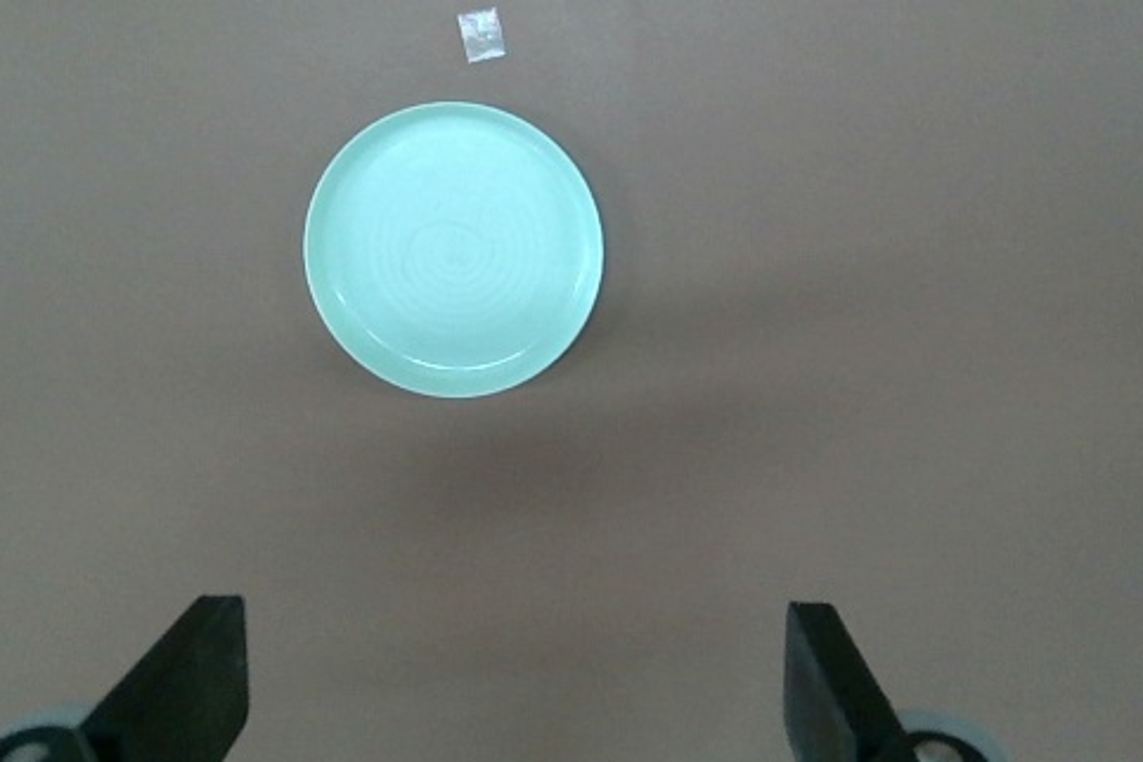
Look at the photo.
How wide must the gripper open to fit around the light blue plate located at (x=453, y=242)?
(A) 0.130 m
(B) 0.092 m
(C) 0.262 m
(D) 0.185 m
D
